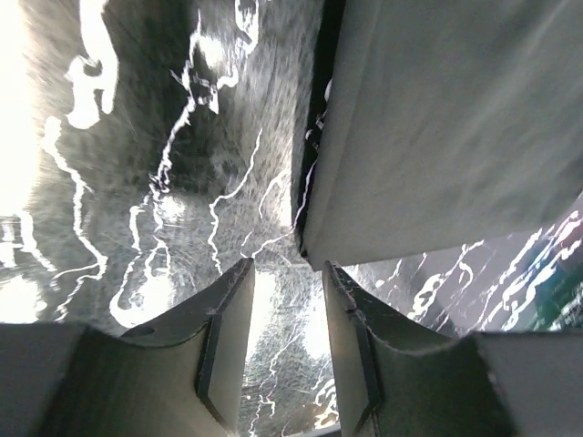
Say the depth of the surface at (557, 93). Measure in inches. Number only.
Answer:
8.2
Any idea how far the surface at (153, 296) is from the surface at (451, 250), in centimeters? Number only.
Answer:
21.0
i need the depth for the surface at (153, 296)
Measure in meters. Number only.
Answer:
0.181
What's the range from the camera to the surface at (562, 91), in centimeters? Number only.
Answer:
21.0
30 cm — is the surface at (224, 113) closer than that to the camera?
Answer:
yes
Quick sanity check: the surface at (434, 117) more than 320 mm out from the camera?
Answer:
no
